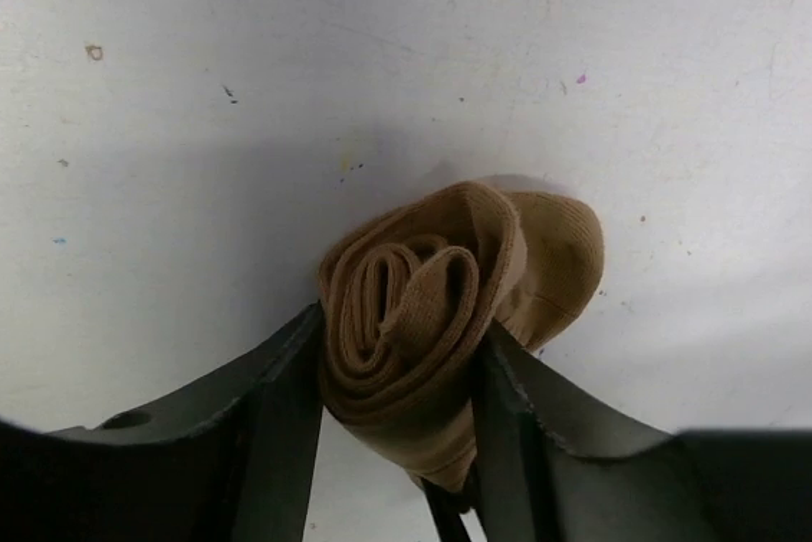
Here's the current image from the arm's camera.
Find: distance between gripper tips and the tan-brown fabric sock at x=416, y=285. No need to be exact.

3 centimetres

